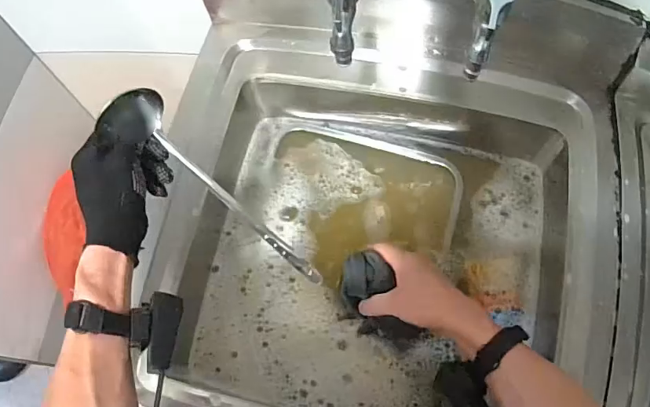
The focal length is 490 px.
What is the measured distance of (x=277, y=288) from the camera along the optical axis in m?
0.647

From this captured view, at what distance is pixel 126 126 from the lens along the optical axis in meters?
0.412

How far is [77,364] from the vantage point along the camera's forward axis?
0.336m

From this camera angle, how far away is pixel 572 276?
20.21 inches

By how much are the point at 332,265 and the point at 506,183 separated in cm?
28.5

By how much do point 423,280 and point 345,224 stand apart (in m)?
0.170

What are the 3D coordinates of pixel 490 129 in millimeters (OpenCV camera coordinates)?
(252, -114, 698)

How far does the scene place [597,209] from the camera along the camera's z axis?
0.537 m

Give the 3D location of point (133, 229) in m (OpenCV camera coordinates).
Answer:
(-0.173, 0.022, 0.414)

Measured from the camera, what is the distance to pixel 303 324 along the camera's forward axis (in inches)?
24.73

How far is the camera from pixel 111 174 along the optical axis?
0.410 meters

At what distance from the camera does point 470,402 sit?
460 mm

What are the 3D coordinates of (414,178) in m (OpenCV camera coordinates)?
(0.132, -0.038, 0.700)

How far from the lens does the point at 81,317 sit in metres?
0.356
